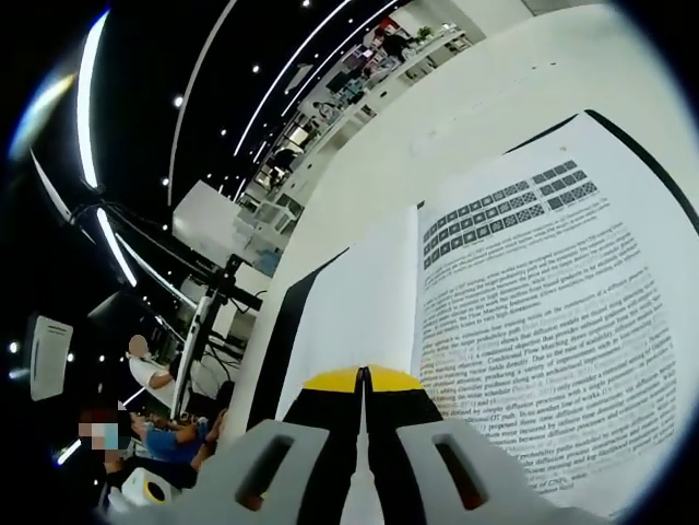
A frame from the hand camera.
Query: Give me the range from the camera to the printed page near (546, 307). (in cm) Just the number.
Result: 7.5
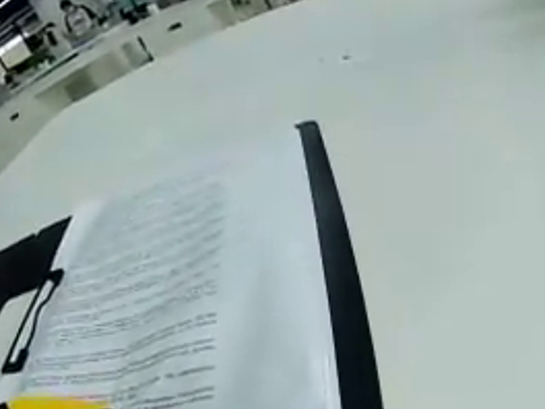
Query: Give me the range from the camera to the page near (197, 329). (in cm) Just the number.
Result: 19.6
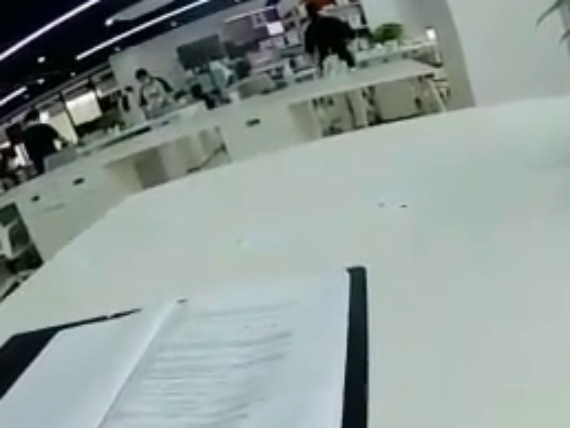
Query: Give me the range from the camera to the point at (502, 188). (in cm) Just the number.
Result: 56.0
